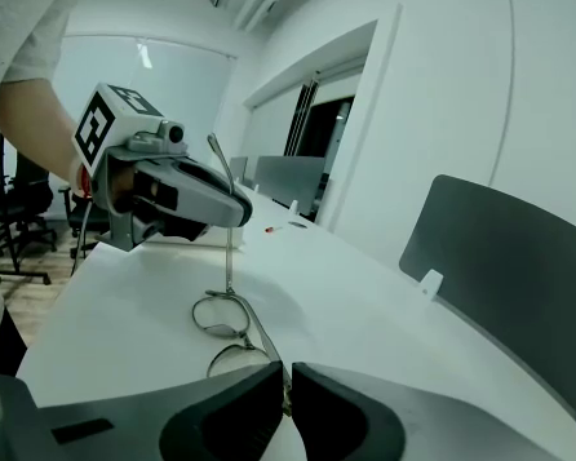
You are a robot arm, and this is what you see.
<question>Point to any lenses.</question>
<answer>column 221, row 317</answer>
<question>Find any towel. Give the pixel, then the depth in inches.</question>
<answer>I can't spot any towel.</answer>
